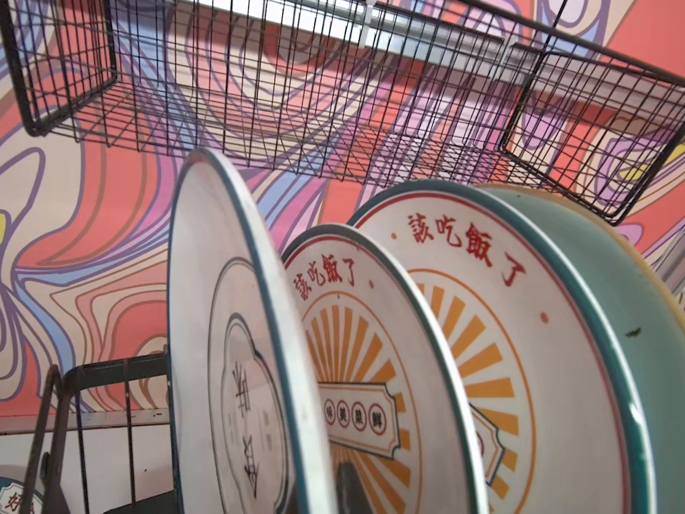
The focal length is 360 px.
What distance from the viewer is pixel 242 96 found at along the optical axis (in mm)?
344

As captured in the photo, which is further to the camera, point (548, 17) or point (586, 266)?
point (548, 17)

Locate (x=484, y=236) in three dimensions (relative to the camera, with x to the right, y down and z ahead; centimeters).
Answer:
(5.6, -0.7, 14.7)

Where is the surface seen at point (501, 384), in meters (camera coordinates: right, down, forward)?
(0.065, 0.049, 0.149)

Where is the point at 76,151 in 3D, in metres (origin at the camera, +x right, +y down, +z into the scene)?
(-0.248, -0.092, 0.325)

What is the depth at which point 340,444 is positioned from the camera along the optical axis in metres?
0.160

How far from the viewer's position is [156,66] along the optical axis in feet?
1.025

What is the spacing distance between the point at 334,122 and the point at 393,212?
219 millimetres

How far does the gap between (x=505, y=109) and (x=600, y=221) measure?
31.2cm

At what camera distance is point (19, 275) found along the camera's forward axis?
355mm

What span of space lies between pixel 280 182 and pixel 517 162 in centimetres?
23.9

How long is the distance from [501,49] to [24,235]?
0.483m

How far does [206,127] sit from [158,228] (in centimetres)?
11.5

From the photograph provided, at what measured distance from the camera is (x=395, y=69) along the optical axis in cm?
37.1

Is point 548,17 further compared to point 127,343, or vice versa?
point 127,343

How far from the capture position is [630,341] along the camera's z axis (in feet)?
0.433

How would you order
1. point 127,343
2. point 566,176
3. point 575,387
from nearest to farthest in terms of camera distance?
1. point 575,387
2. point 127,343
3. point 566,176

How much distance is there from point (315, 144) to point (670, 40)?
41.2cm

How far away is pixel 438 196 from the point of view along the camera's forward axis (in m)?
0.162

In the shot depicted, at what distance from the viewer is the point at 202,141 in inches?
13.80

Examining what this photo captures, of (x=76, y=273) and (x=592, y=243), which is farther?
(x=76, y=273)

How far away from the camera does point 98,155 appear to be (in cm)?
33.1

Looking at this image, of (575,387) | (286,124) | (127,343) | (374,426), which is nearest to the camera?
(575,387)
